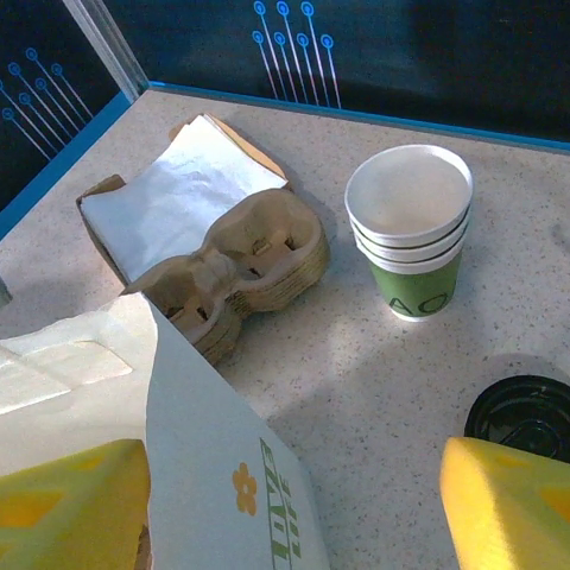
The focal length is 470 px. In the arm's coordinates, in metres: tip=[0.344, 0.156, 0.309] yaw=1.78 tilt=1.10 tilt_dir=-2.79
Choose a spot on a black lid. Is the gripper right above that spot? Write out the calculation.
Black lid: at (534, 415)
Going straight down, the gripper lands: below the picture
Error right in the picture: about 0.109 m
Error up in the picture: about 0.093 m
Picture right, in the arm's axes = (cos(yaw), sin(yaw)) = (cos(1.78), sin(1.78)) = (-0.208, 0.978)
Picture up, in the arm's axes = (-sin(yaw), cos(yaw)) = (-0.978, -0.208)
Move = error right * picture right + error up * picture up = 0.109 * (-0.208, 0.978) + 0.093 * (-0.978, -0.208) = (-0.114, 0.087) m
Target = tip + move = (0.344, 0.156) + (-0.114, 0.087) = (0.230, 0.243) m
Length of the move = sqrt((-0.114)^2 + 0.087^2) = 0.143 m
Lined up (within 0.02 m)? 0.143 >= 0.02, so no
